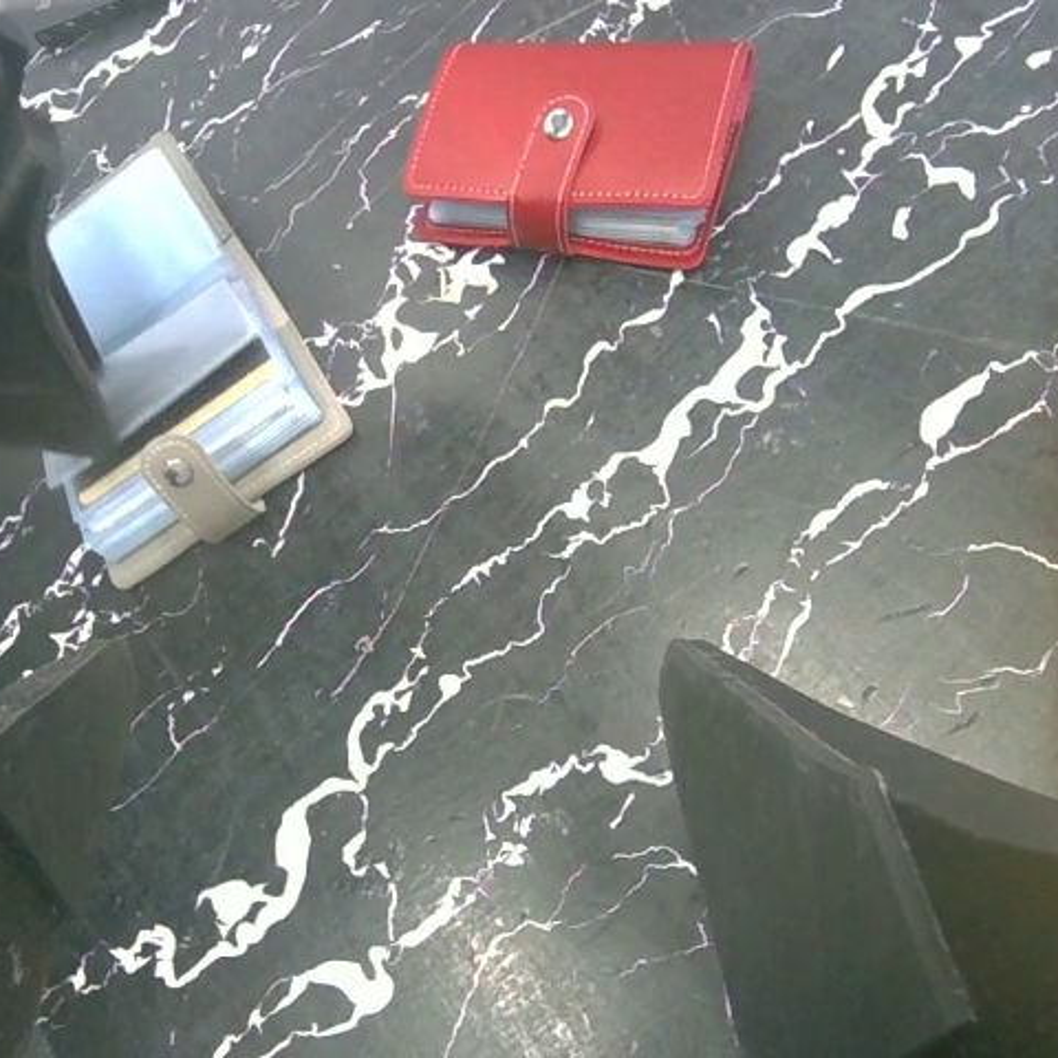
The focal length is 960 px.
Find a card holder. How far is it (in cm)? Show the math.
Location: (578, 133)
Edge pixels: (422, 123), (733, 158)
Size in the image = √((733 − 422)² + (158 − 123)²) = 313 px
Actual size ≈ 10.6 cm
Depth = focal length × actual size ÷ size in the image = 960 × 10.6 ÷ 313 = 32.5 cm
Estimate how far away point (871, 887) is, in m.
0.08
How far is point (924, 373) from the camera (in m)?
0.28
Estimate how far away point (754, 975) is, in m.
0.11
